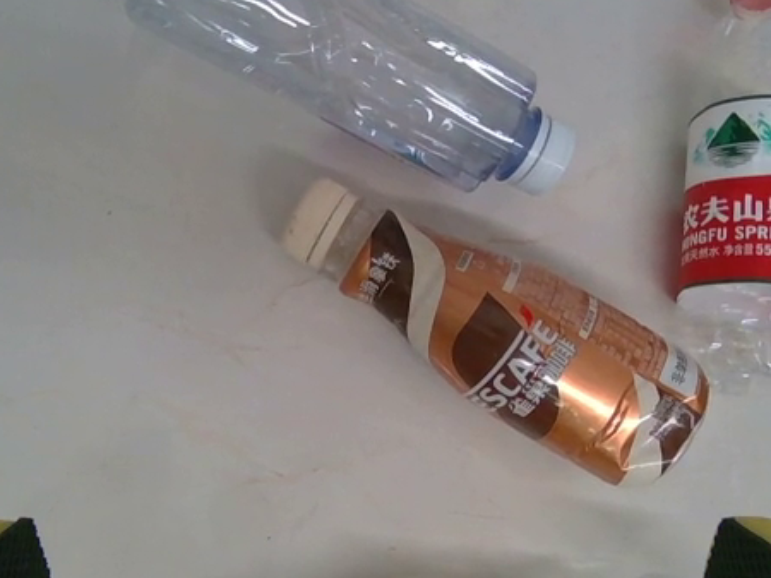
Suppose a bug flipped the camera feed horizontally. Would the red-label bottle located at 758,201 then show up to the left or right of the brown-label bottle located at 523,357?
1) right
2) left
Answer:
2)
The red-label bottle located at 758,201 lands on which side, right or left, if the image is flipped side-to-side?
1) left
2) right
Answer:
1)
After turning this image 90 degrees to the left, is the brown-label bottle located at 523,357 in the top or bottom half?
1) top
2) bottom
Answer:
1)
